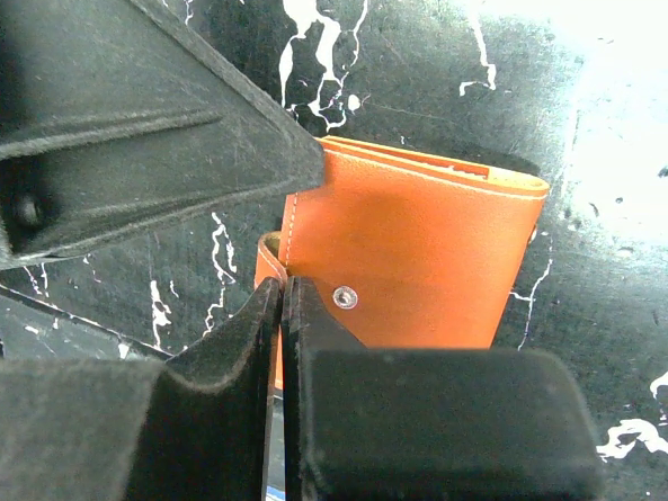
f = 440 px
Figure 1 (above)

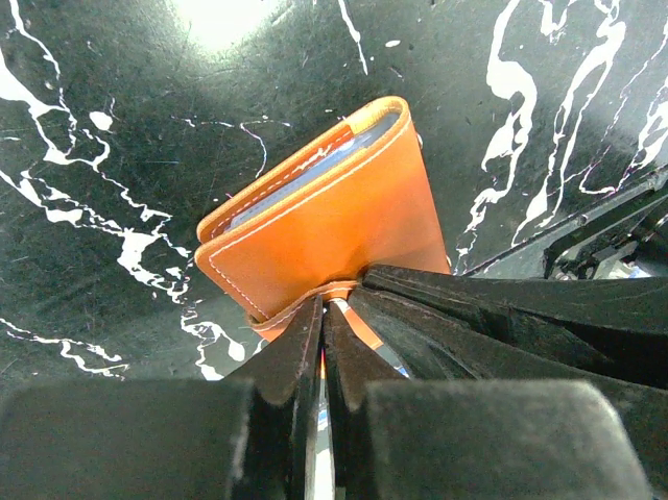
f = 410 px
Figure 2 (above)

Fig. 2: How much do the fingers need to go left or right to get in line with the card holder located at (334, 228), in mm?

right by 4 millimetres

